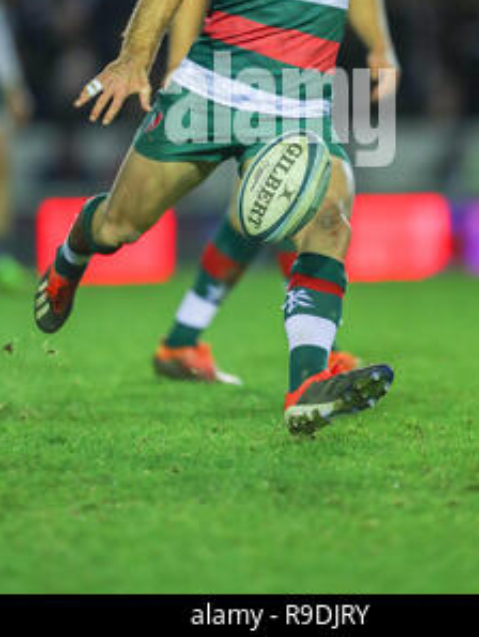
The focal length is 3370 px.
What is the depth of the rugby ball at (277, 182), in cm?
1021.9
